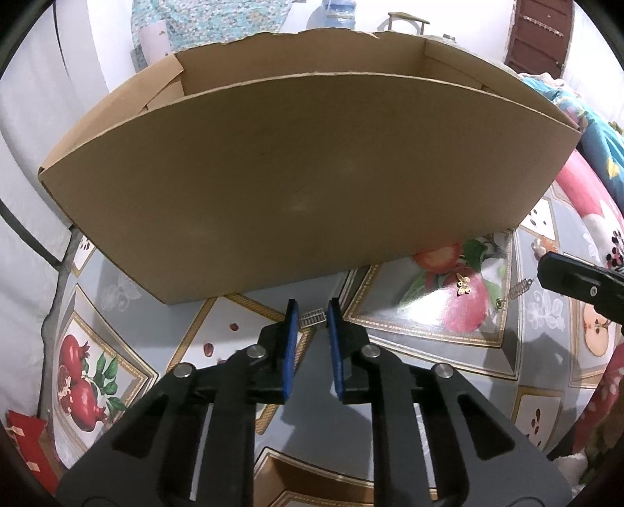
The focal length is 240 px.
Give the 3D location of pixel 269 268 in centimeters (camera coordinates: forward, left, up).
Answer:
(11.8, 2.2, -1.0)

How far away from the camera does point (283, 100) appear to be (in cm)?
4.8

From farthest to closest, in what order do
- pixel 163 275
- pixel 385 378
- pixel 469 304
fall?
pixel 469 304
pixel 163 275
pixel 385 378

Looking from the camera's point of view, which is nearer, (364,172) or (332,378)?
(364,172)

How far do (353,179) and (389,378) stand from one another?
2.59 inches

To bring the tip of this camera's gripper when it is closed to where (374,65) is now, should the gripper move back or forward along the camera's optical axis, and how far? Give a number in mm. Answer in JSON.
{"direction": "forward", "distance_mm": 84}

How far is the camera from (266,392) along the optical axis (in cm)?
6.6

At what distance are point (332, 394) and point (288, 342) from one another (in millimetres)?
46

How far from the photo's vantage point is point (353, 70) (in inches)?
8.59

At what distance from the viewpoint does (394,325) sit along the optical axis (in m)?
0.125

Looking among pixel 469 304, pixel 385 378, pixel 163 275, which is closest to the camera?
pixel 385 378

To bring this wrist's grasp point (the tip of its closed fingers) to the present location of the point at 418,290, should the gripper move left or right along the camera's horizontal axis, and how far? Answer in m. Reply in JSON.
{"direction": "right", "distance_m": 0.064}

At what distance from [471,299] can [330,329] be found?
0.100 meters

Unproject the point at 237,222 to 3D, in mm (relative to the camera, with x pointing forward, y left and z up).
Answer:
(83, 28, 9)

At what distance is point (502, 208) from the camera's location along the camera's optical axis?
122 millimetres

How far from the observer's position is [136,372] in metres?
0.105

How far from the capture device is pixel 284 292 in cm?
13.7

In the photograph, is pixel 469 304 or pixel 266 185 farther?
pixel 469 304

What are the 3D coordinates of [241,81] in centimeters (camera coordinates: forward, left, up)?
(20.3, 7.7, 17.9)

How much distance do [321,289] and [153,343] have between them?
11.2cm

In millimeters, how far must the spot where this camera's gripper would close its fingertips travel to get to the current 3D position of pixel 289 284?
22

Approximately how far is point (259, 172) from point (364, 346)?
0.069 metres

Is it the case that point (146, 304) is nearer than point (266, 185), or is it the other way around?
point (266, 185)

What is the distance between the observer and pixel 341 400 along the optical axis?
0.068 metres

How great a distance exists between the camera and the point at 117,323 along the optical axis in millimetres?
122

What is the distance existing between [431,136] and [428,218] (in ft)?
0.180

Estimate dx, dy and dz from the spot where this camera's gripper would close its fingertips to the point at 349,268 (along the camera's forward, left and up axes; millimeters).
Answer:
(11, -21, 23)
